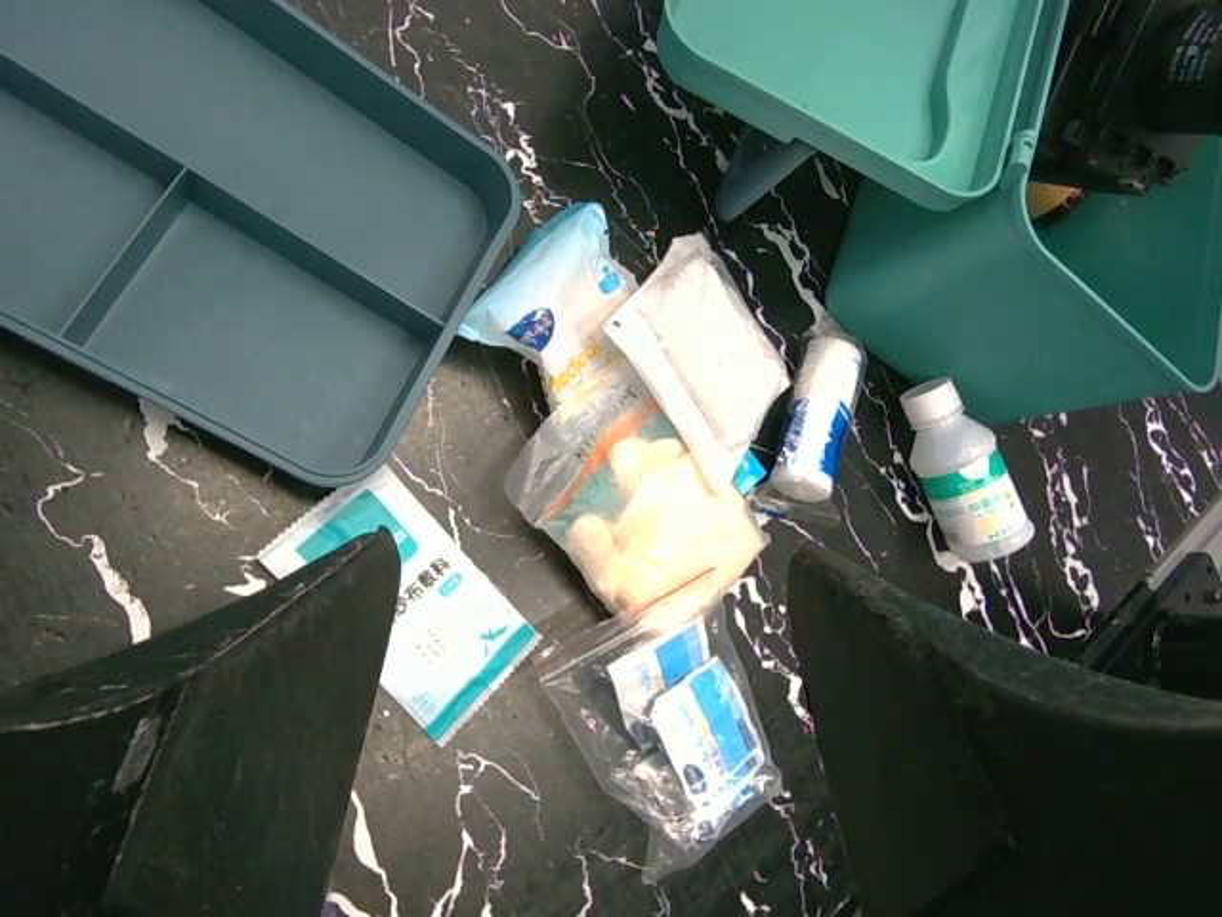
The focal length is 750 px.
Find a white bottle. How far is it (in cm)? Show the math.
Location: (957, 459)
Endpoints: (922, 384), (1002, 557)
Size in the image = sqrt((1002 - 922)**2 + (557 - 384)**2) = 191 px
Real size ~ 10.3 cm
Distance = focal length * real size / size in the image = 750 * 10.3 / 191 = 40.4 cm
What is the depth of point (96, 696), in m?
0.07
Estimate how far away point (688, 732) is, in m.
0.32
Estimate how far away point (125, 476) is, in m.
0.26
